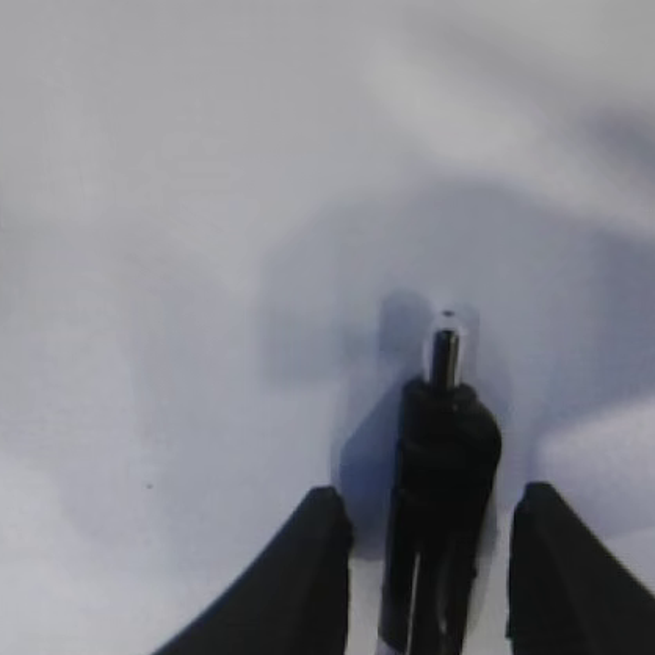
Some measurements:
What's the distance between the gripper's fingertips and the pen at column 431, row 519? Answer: About 0.4 cm.
